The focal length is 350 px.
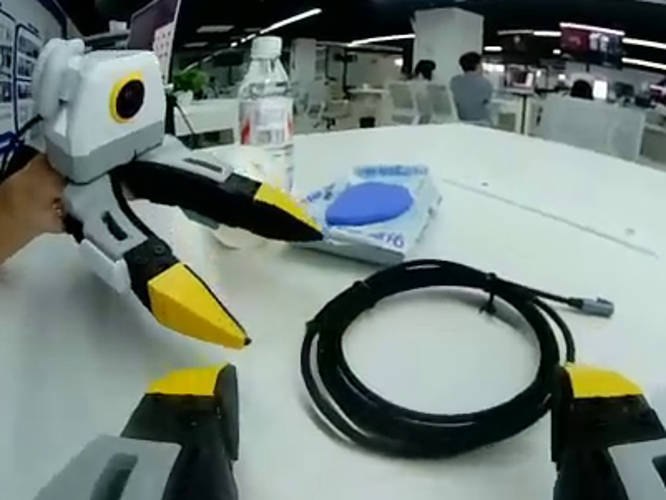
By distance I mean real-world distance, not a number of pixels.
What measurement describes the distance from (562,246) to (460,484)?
0.827ft

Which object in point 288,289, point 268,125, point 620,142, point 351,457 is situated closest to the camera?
point 351,457

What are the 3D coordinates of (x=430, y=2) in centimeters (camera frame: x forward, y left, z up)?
(417.6, -134.5, 368.9)

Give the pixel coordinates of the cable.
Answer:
[439, 437]

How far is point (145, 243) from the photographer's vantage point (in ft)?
0.475

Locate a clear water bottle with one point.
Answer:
(264, 108)

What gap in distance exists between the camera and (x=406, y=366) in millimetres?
172

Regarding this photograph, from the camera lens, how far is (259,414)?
14.8 centimetres

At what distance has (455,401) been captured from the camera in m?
0.148

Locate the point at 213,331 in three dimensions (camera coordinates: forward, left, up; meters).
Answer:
(0.132, 0.048, -0.032)

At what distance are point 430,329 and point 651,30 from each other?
233.27 inches

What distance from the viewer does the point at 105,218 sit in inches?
5.90

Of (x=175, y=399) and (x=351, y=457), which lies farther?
(x=351, y=457)

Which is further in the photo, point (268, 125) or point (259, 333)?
point (268, 125)

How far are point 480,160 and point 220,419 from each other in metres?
0.621

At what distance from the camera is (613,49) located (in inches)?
90.15

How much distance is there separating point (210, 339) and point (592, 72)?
13.410 feet

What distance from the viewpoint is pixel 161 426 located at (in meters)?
0.078

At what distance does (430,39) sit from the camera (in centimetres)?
430.8
